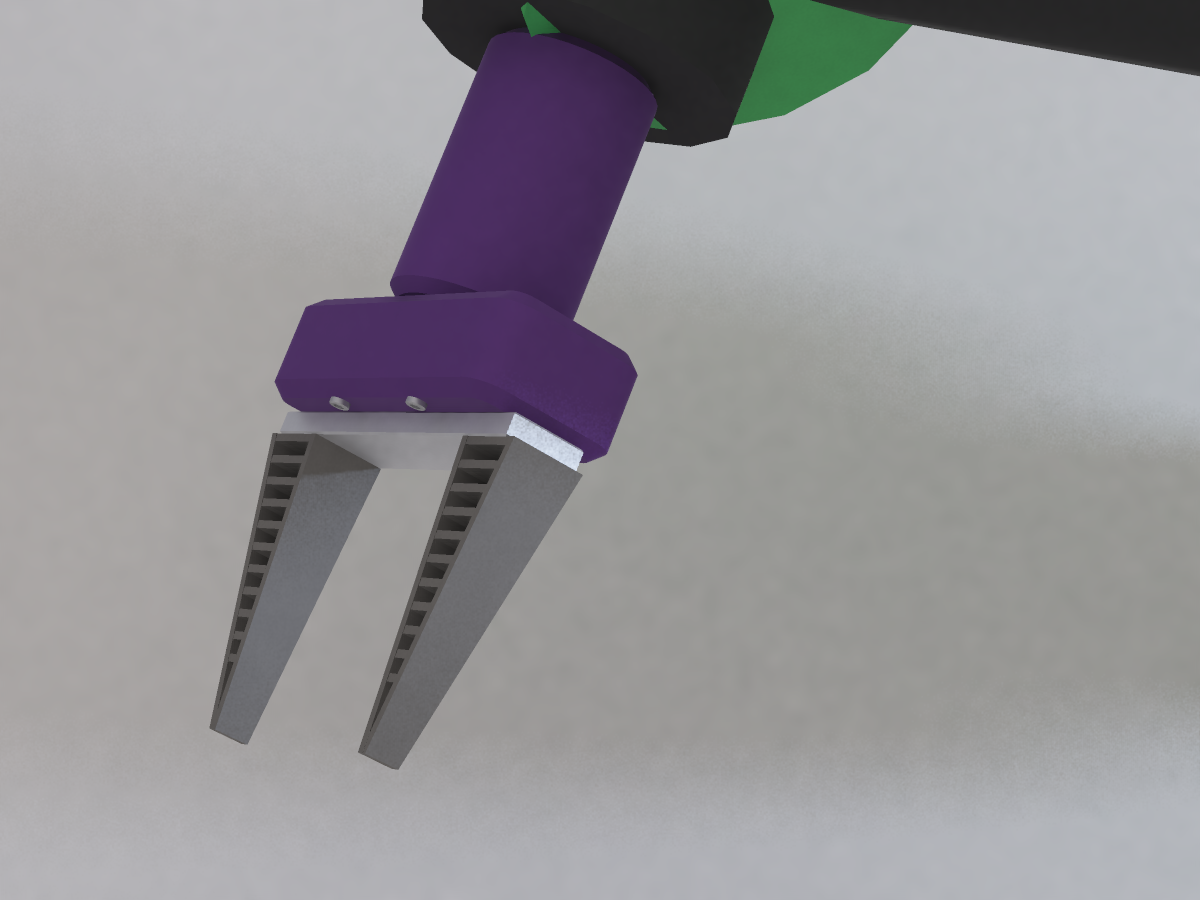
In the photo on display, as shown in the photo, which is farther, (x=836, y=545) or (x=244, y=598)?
(x=836, y=545)

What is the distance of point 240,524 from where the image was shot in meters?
0.98

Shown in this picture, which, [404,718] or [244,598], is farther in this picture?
[244,598]

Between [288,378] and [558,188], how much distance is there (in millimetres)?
82

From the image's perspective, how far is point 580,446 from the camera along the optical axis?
30.37 inches

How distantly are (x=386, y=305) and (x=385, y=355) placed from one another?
0.62 inches

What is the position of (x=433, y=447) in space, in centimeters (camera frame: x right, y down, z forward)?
(-3.8, -0.1, 79.2)

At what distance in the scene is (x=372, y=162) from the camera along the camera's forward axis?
1.06 m

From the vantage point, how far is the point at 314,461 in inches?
32.41

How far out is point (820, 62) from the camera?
0.84 m

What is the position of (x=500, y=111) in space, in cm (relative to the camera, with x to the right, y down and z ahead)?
(-2.3, -7.9, 80.3)

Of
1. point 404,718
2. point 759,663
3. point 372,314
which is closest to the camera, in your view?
point 404,718

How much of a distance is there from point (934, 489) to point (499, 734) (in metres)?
0.15

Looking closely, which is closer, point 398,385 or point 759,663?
point 398,385

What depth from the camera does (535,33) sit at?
807 mm

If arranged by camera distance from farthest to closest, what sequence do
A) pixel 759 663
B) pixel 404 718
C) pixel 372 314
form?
pixel 759 663 > pixel 372 314 > pixel 404 718

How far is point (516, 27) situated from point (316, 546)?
0.13m

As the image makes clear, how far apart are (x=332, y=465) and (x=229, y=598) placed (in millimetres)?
149

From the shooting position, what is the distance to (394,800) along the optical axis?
36.36 inches

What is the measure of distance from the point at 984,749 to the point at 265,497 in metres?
0.22

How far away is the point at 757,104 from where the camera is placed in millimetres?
846

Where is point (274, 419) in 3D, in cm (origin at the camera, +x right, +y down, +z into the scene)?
(-9.4, -0.9, 100.2)

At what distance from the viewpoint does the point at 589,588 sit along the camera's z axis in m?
0.96
